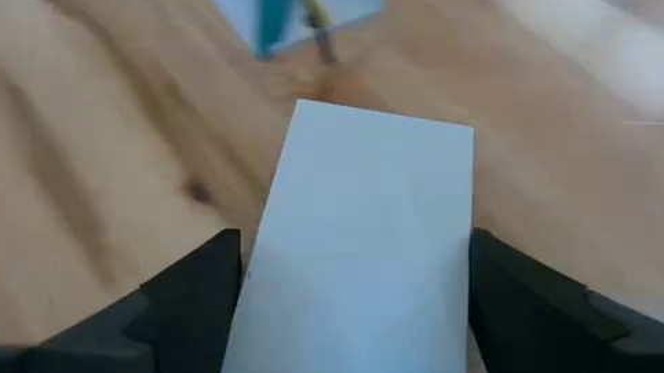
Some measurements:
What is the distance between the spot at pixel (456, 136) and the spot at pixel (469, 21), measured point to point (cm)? about 6.6 centimeters
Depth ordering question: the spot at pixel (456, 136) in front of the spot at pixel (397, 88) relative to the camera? yes
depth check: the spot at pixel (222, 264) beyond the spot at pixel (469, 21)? no
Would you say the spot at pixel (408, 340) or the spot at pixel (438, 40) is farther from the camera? the spot at pixel (438, 40)
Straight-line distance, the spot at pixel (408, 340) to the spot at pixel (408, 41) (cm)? about 10.3 centimeters
